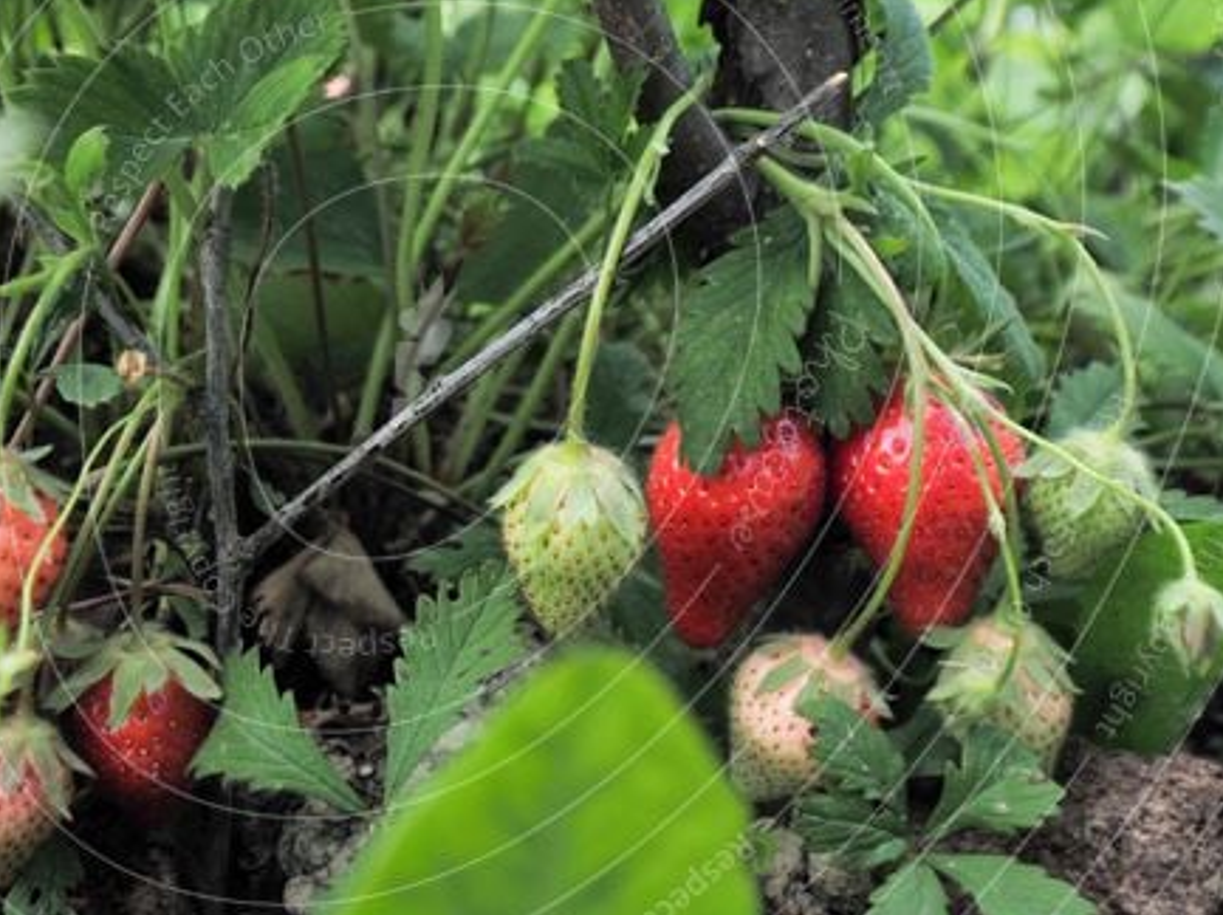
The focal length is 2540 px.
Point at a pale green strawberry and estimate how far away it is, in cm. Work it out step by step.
Pixel: (571, 529)
Endpoints: (563, 634), (577, 441)
Size in the image = sqrt((577 - 563)^2 + (634 - 441)^2) = 194 px
Actual size ≈ 2.7 cm
Depth = focal length * actual size / size in the image = 2540 * 2.7 / 194 = 35.4 cm
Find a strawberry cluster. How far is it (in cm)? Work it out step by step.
Pixel: (888, 515)
Endpoints: (509, 549), (1215, 634)
Size in the image = sqrt((1215 - 509)^2 + (634 - 549)^2) = 711 px
Actual size ≈ 10.3 cm
Depth = focal length * actual size / size in the image = 2540 * 10.3 / 711 = 36.8 cm
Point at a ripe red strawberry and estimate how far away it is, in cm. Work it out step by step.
Pixel: (732, 523)
Endpoints: (676, 631), (795, 416)
Size in the image = sqrt((795 - 676)^2 + (631 - 416)^2) = 246 px
Actual size ≈ 3.6 cm
Depth = focal length * actual size / size in the image = 2540 * 3.6 / 246 = 37.2 cm
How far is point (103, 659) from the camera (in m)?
0.347
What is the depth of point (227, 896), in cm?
36.3
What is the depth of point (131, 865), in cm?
36.2
